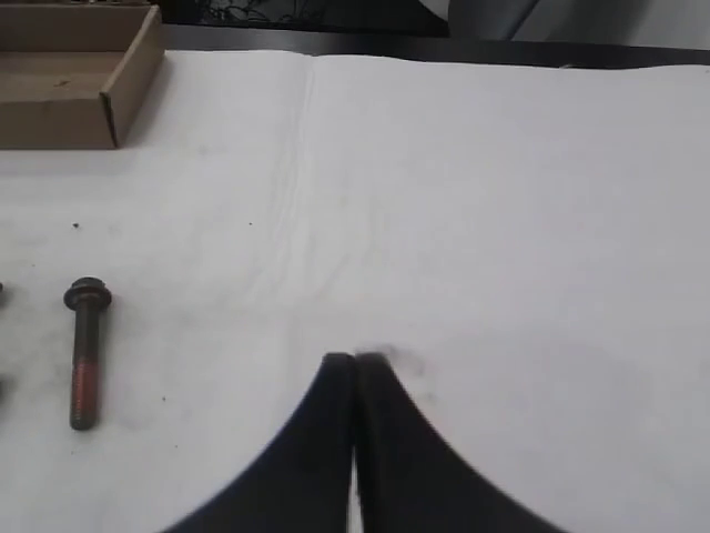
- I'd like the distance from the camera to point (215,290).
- 28.2 cm
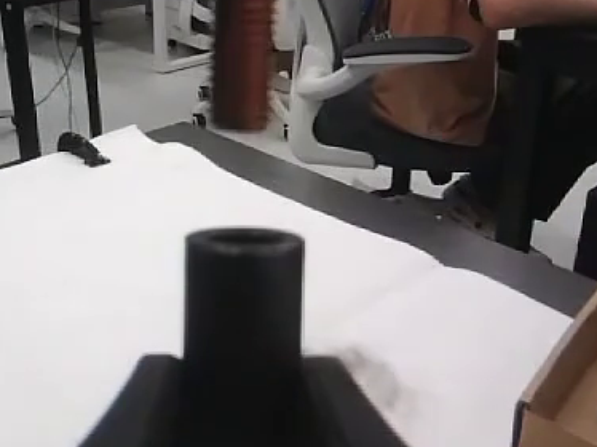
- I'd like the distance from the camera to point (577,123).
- 158.1 cm
